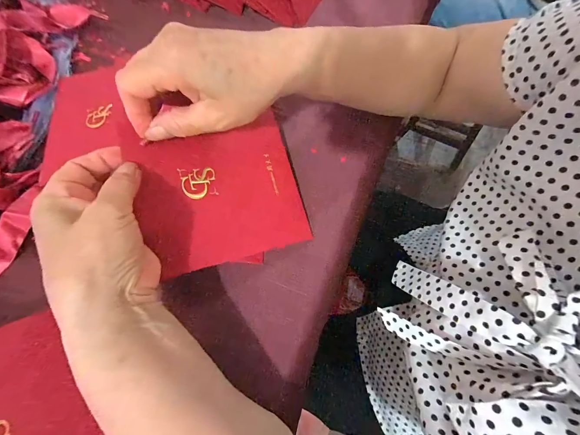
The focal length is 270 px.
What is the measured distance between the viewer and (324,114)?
278mm

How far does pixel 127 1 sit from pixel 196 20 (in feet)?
0.331

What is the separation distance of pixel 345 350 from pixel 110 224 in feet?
1.175

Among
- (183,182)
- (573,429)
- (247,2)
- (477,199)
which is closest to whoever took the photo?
(573,429)

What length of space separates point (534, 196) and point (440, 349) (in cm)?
13.0

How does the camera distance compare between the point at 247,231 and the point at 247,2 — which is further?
the point at 247,2

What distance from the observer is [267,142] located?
25.7 cm

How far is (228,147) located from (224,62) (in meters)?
0.087

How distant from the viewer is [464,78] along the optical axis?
24.6cm

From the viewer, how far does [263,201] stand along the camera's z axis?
0.797ft

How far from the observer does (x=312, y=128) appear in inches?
11.14

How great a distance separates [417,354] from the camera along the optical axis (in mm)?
210

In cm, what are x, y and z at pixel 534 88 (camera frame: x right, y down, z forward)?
(18.0, -9.6, 19.8)

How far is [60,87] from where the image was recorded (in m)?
0.291

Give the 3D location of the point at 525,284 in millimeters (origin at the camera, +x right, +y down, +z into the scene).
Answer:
(146, 41, 166)

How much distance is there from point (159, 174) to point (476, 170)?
0.276 meters

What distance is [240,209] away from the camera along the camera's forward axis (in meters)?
0.235

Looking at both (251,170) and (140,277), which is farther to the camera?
(251,170)

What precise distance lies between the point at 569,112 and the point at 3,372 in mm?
396

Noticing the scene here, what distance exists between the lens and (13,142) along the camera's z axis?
259mm

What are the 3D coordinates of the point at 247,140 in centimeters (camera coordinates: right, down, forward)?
(-4.0, -7.2, 25.1)

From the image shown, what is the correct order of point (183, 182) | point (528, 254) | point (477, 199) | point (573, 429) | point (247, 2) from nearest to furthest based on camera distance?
point (573, 429), point (528, 254), point (183, 182), point (477, 199), point (247, 2)
